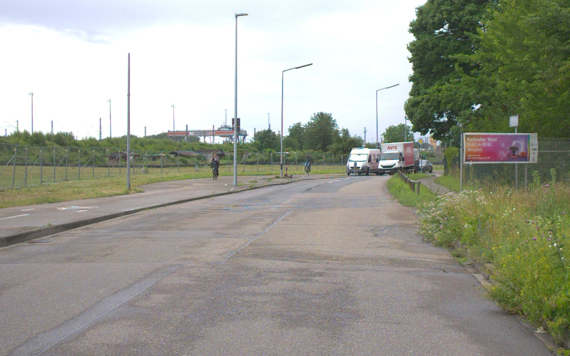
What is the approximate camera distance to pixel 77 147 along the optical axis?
59893mm

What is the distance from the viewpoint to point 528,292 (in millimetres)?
10263

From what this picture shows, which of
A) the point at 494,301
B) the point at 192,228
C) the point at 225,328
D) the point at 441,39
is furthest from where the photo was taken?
the point at 441,39

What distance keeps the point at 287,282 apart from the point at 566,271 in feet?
12.7

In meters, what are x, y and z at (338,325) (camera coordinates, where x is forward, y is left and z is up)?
(9.84, -0.48, -1.31)

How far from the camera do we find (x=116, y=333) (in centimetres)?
905

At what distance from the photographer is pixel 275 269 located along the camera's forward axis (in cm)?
1396

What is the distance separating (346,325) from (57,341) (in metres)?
2.58

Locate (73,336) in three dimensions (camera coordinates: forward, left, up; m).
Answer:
(8.78, 1.69, -1.26)

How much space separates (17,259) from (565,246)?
874cm

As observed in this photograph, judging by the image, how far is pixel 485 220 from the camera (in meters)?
16.0

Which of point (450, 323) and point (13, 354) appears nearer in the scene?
point (13, 354)

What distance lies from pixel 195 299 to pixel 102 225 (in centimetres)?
1216

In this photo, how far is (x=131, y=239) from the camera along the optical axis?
19138 millimetres

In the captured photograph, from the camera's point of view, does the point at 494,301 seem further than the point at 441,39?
No

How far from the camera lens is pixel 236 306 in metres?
10.8

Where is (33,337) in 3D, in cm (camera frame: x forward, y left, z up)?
(891, 204, -128)

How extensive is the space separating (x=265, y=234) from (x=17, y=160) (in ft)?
93.0

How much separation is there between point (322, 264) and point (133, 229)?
26.1ft

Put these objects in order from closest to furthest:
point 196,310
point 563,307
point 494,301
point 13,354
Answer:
point 13,354 < point 563,307 < point 196,310 < point 494,301

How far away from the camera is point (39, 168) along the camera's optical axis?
175ft

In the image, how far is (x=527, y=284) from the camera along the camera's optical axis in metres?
10.5

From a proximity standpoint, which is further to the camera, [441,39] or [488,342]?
[441,39]
